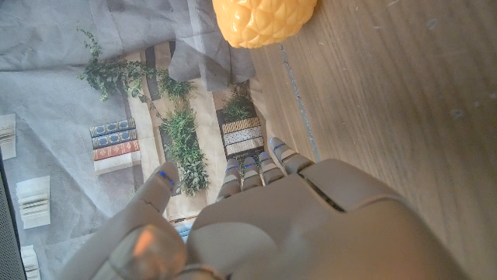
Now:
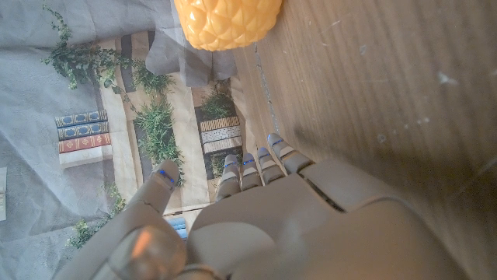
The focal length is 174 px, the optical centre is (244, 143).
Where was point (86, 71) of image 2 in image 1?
[116, 83]
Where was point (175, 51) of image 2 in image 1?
[195, 58]
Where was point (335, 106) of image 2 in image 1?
[390, 88]
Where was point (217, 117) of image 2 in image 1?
[238, 118]
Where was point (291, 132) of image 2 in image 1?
[327, 124]
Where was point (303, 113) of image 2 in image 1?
[344, 102]
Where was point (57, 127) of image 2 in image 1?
[92, 136]
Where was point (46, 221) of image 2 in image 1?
[85, 224]
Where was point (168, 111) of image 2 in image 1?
[191, 116]
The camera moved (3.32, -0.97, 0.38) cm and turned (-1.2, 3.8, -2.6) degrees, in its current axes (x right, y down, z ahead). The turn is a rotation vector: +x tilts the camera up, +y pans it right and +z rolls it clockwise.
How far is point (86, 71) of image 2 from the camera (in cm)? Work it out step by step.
Match in image 1: (116, 83)
Lens distortion: small, but non-square pixels can throw off triangulation
Estimated depth ≈ 51.4 cm
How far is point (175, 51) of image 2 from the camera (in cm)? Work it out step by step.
Match in image 1: (195, 58)
Lens distortion: small, but non-square pixels can throw off triangulation
Estimated depth ≈ 57.0 cm
